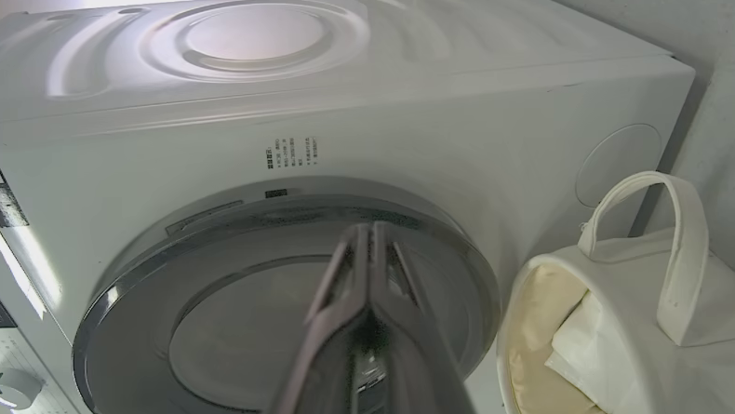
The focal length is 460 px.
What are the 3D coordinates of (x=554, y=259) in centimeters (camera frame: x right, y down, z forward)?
(19.8, 5.5, 49.2)

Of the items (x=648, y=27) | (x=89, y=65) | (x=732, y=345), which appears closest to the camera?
(x=732, y=345)

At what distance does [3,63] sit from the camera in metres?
0.470

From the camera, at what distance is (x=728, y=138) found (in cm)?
48.4

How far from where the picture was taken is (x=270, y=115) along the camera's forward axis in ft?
1.307

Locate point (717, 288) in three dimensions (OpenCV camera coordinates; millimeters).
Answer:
(327, 77, 425)

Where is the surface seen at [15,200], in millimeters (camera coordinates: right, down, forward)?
(-308, -5, 396)

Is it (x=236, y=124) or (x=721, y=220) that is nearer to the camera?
(x=236, y=124)

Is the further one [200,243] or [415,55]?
[415,55]

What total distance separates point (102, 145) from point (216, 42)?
185 mm

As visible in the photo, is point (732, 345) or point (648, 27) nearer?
point (732, 345)

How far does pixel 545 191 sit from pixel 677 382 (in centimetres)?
21.9

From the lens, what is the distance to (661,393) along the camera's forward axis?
14.33 inches

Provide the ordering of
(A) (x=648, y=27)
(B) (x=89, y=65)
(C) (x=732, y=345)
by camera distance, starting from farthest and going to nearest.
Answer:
(A) (x=648, y=27) > (B) (x=89, y=65) > (C) (x=732, y=345)

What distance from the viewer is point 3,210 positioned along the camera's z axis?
39.6 centimetres

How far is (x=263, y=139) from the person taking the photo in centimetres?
41.3

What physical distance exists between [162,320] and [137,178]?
16.4 centimetres

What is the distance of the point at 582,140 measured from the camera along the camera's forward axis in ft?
1.570

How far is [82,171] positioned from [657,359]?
0.507m

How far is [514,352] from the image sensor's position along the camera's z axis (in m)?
0.650

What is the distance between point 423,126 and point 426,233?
0.341ft

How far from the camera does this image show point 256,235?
42.0 cm

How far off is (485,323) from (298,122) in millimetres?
332
